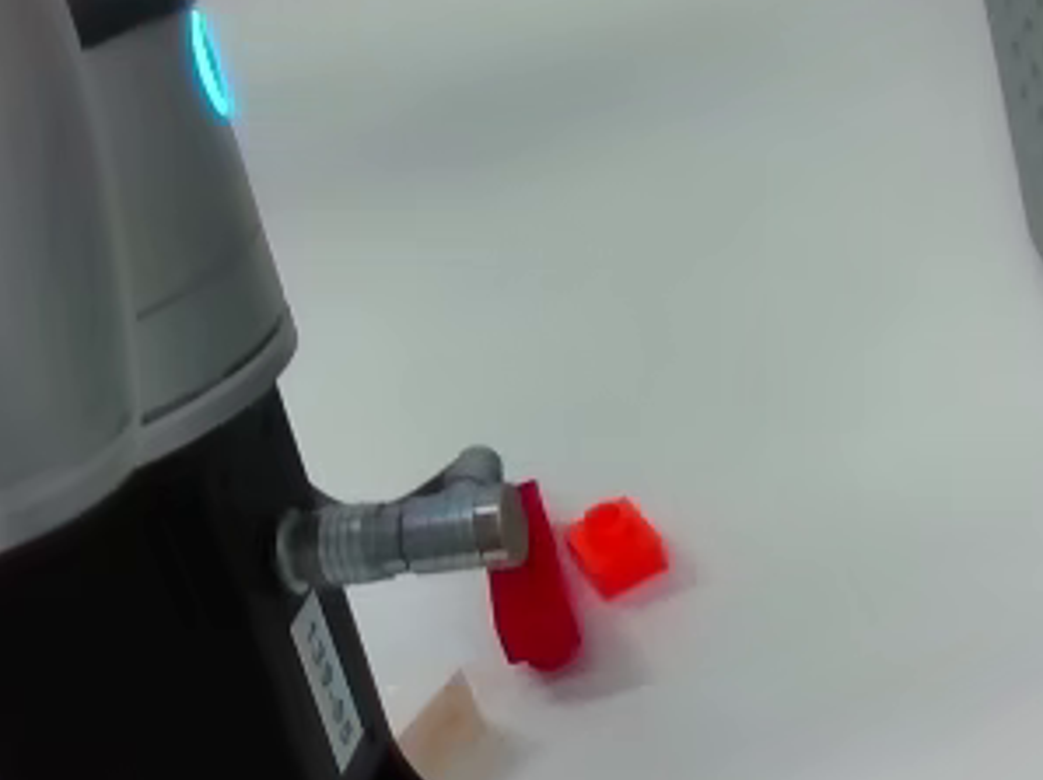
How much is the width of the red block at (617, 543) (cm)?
about 1.7 cm
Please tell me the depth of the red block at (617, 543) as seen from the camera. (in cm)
about 42.6 cm
